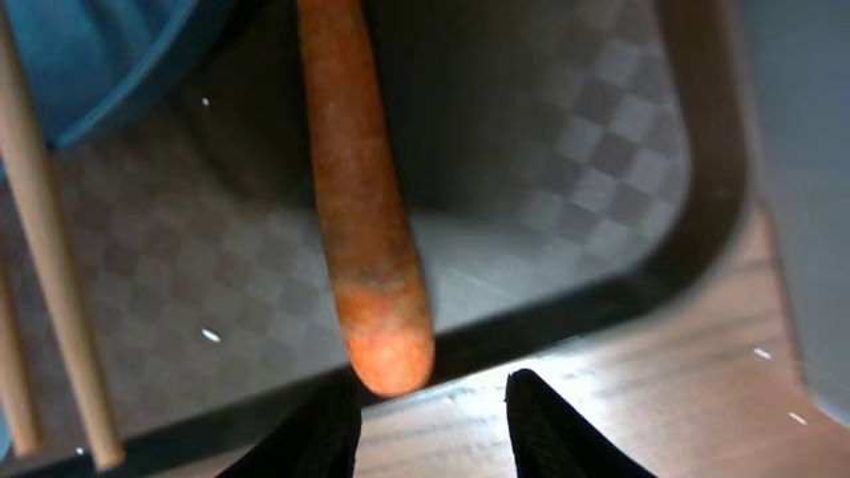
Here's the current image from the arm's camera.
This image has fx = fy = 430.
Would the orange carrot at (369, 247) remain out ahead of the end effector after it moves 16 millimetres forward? Yes
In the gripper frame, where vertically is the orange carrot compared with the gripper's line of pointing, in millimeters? 18 up
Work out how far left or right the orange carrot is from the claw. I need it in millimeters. 15 left
